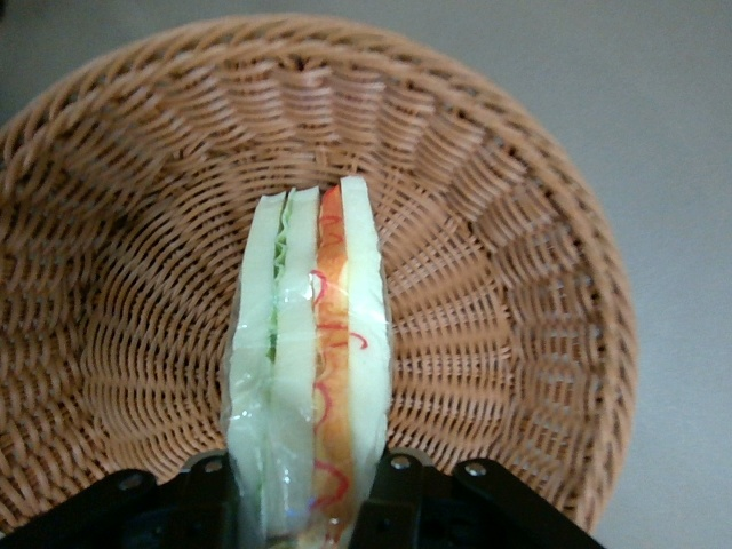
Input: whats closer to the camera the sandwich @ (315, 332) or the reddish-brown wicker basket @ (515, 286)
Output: The sandwich
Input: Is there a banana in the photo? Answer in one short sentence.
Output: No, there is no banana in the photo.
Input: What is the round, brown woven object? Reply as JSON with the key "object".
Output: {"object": "wicker basket"}
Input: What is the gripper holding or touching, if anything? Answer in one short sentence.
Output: The gripper is holding a sandwich in clear wrapping between its black jaws.
